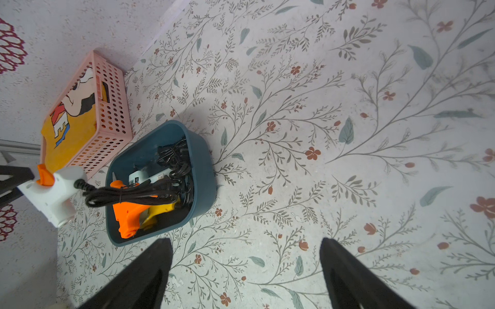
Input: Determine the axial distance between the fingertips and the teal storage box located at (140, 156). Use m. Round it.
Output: Around 0.26 m to go.
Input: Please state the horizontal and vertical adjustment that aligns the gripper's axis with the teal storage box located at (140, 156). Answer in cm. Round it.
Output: Go 23 cm left and 9 cm down.
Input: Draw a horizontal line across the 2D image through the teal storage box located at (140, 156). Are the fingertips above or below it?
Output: The fingertips appear below the teal storage box located at (140, 156) in the 2D image.
